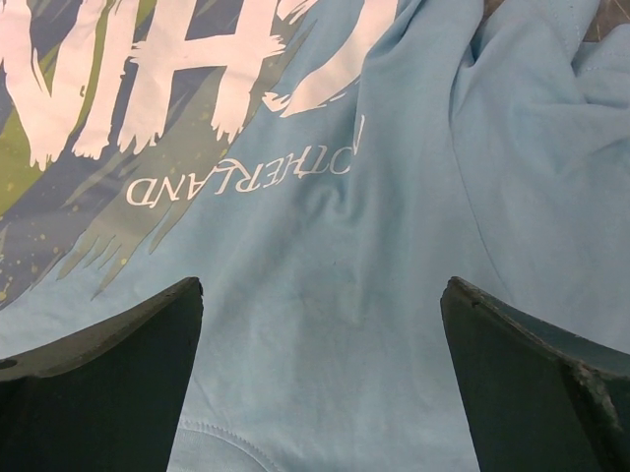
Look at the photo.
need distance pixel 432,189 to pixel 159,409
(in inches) Straight line: 5.9 in.
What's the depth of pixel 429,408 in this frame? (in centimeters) 20.1 cm, roughly.
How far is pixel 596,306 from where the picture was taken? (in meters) It's roughly 0.197 m from the lens.
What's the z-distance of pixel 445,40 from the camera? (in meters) Looks like 0.205 m.
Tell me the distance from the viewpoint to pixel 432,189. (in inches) Estimated at 8.0 in.
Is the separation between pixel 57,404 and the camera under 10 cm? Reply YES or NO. YES
